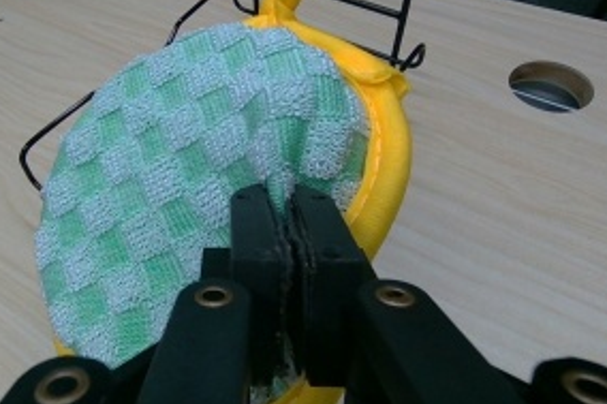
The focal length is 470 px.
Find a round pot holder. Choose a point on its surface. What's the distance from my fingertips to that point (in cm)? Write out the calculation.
Where the fingertips would meet: pixel (273, 221), depth ~ 11.2 cm
Round pot holder: pixel (261, 103), depth ~ 11.5 cm
Forward = object depth - fingertip depth = 11.5 - 11.2 = 0.3 cm
Right of the fingertips ~ -0.3 cm
Down from the fingertips ~ -2.9 cm
Straight-line distance = sqrt(forward**2 + right**2 + down**2) = sqrt(0.3**2 + (-0.3)**2 + (-2.9)**2) = 2.9 cm
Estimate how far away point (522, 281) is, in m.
0.23
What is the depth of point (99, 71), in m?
0.37
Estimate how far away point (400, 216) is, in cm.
26.2
